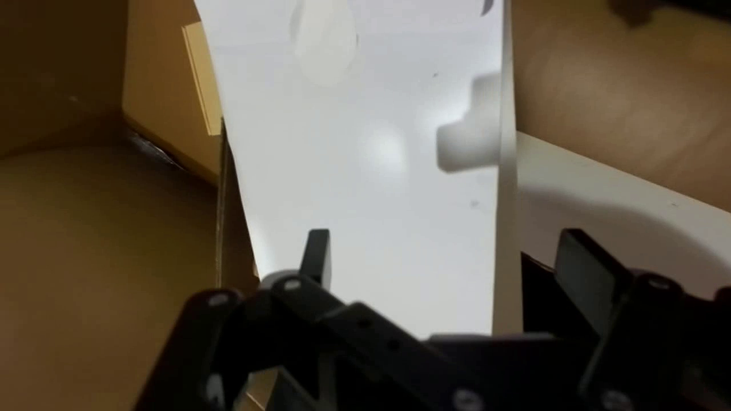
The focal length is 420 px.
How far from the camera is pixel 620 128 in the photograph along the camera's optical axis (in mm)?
453

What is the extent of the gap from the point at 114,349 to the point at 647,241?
1.761ft

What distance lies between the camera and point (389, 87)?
0.211 m

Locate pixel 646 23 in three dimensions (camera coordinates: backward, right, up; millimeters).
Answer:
(-427, 284, 187)

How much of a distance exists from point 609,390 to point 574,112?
45.9 centimetres

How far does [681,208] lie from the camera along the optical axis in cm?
35.6

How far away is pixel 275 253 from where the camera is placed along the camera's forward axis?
0.355 metres

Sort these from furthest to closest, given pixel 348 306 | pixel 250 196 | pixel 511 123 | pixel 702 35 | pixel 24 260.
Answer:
pixel 24 260
pixel 702 35
pixel 250 196
pixel 511 123
pixel 348 306

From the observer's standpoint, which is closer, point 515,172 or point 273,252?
point 515,172

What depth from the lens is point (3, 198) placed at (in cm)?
64.5

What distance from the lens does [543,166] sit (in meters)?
0.408

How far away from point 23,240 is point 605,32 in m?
0.767

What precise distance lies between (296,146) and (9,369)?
1.353 feet

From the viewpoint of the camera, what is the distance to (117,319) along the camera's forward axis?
0.504 m

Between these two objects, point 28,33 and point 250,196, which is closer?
point 250,196

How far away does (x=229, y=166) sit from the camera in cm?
38.7

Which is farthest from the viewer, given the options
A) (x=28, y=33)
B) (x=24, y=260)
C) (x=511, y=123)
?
(x=28, y=33)

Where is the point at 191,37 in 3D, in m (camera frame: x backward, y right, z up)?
(-0.641, -0.271, 0.258)

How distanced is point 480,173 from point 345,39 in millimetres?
99

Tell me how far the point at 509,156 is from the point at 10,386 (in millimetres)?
526

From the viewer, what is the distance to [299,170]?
0.290m

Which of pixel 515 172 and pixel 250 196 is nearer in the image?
pixel 515 172

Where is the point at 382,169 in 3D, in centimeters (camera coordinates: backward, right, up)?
(-23.6, 0.8, 2.1)
